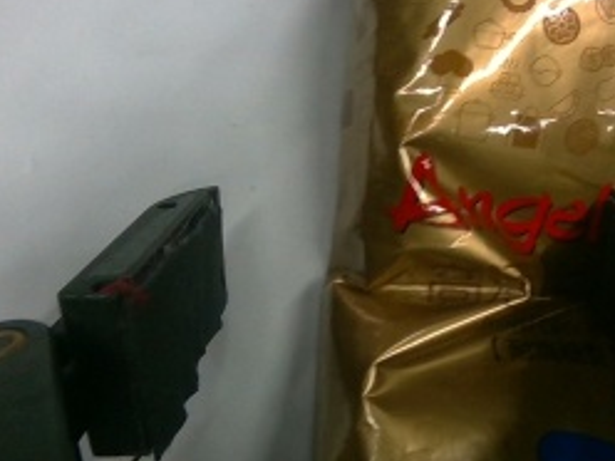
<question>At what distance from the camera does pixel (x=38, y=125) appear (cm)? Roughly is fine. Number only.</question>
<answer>11</answer>
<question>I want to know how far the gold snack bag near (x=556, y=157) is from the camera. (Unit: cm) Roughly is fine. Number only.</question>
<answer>8</answer>
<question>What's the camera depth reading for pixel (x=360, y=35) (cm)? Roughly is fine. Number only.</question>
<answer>9</answer>
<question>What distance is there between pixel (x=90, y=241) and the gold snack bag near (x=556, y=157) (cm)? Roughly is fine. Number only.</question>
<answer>9</answer>
